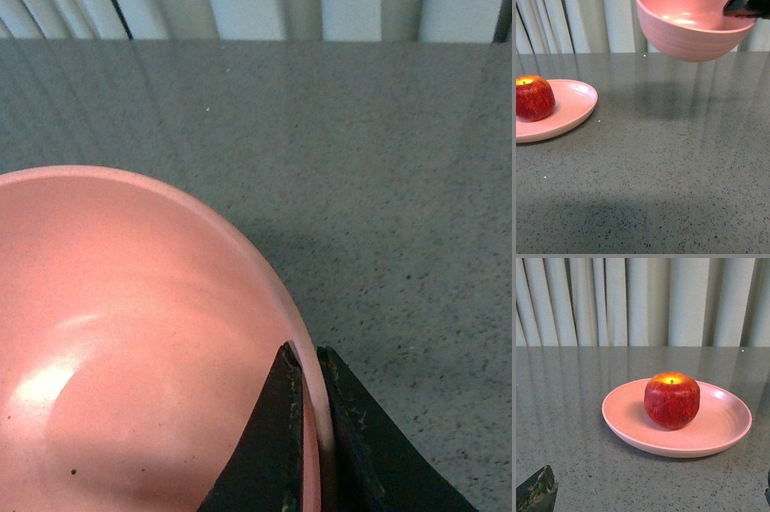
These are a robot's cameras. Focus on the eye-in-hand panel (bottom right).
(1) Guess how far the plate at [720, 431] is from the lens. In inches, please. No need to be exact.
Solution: 13 in.
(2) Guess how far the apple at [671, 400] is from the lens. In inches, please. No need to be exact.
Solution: 12 in.
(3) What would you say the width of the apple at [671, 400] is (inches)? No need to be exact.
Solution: Around 3 in, I'd say.
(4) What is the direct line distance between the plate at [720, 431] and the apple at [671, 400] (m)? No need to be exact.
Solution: I get 0.08 m.
